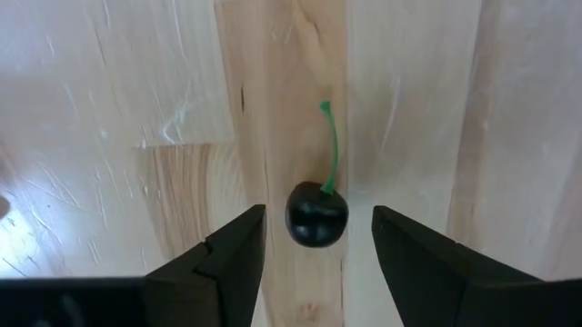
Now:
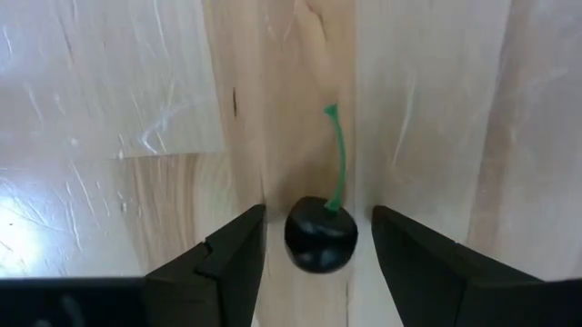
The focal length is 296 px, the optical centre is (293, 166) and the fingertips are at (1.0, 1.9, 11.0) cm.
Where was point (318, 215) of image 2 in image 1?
[315, 197]
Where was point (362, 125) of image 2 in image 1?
[353, 119]
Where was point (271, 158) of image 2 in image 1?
[274, 147]
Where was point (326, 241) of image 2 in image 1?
[321, 218]
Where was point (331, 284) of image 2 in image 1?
[326, 258]
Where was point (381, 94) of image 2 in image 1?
[370, 91]
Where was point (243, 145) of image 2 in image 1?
[250, 136]
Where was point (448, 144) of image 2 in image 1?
[430, 135]
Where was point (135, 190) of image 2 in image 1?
[156, 175]
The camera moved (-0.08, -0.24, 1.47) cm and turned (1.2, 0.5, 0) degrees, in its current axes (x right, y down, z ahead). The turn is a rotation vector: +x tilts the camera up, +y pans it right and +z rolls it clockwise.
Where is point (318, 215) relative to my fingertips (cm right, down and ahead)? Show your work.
Match in image 1: (315, 197)
Lens distortion: small
Corrected for the turn = (315, 197) rotated by (-1.2, -0.5, 0) degrees = (312, 203)
Shift in y = 203 - 215 = -12 px
Pixels from centre = 203 - 166 = 37 px
Depth = (focal length * move down - pixels from centre * move ahead) / shift = (296 * (-0.24) - 37 * 1.47) / (-12) = (-71.04 - 54.39) / (-12) = -125.43 / (-12) = 10.5 cm
Right of the camera = (x - centre x) * depth / focal length = (318 - 293) * 10.5 / 296 = 0.9 cm
Down from the camera = (y - centre y) * depth / focal length = (215 - 166) * 10.5 / 296 = 1.7 cm
From the fingertips = (right, down, depth) - fingertips = (0.9, 1.7, 10.5) - (1.0, 1.9, 11.0) = (-0.1, -0.2, -0.5) cm
Between the fingers? yes
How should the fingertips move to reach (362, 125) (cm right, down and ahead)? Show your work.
Match in image 1: (353, 119)
Lens distortion: small
Corrected for the turn = (353, 119) rotated by (-1.2, -0.5, 0) degrees = (350, 125)
Shift in x = 350 - 362 = -12 px
Pixels from centre = 350 - 293 = 57 px
Depth = (focal length * move right - pixels from centre * move ahead) / shift = (296 * (-0.08) - 57 * 1.47) / (-12) = (-23.68 - 83.79) / (-12) = -107.47 / (-12) = 9.0 cm
Right of the camera = (x - centre x) * depth / focal length = (362 - 293) * 9.0 / 296 = 2.1 cm
Down from the camera = (y - centre y) * depth / focal length = (125 - 166) * 9.0 / 296 = -1.2 cm
From the fingertips = (right, down, depth) - fingertips = (2.1, -1.2, 9.0) - (1.0, 1.9, 11.0) = (1.1, -3.1, -2.0) cm
Between the fingers? no
